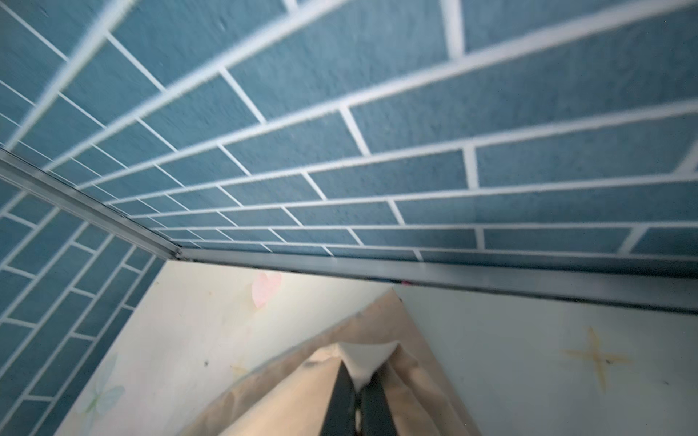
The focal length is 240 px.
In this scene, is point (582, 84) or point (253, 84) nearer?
point (582, 84)

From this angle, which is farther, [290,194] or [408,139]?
[290,194]

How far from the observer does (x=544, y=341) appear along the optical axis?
0.18 meters

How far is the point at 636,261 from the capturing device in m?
0.17

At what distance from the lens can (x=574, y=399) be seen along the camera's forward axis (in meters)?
0.16

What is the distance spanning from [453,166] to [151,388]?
1.500 feet

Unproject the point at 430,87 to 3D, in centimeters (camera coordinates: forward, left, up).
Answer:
(12.0, -3.8, 6.3)

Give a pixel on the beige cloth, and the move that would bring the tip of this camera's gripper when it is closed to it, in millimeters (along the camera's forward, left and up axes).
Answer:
[368,354], offset (-1, -7, 4)

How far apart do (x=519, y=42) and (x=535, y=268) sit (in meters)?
0.19

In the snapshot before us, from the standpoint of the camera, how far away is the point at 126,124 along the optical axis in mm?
223

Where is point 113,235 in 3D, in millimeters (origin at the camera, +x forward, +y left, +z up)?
(477, 470, -18)

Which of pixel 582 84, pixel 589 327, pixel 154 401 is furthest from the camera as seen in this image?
pixel 154 401

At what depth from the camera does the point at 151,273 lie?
0.53m

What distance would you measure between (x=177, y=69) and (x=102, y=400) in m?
0.49

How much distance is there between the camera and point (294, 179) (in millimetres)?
218

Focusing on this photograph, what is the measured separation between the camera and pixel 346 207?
0.759 ft

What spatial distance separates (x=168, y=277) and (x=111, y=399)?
18.4cm

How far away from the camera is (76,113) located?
230mm
